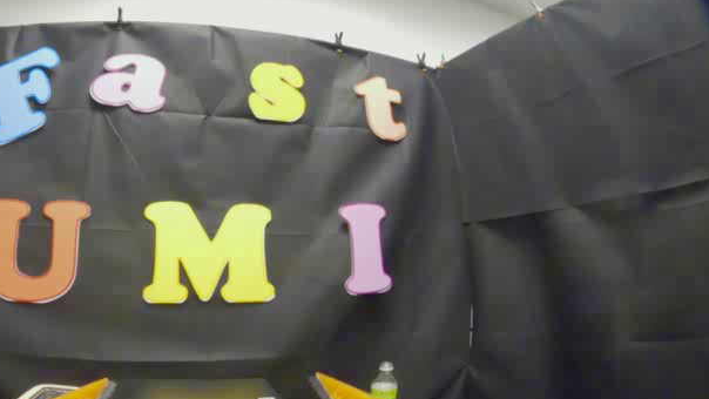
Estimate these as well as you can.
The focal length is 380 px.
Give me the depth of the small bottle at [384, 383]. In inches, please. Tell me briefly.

Close to 29 inches.

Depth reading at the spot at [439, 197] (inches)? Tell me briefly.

53 inches, roughly.

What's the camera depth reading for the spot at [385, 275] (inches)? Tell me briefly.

44 inches or so.

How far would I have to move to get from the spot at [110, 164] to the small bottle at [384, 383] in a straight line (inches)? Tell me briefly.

About 37 inches, straight-line.

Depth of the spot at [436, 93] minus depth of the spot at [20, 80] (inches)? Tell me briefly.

That's about 29 inches.

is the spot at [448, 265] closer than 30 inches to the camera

No.

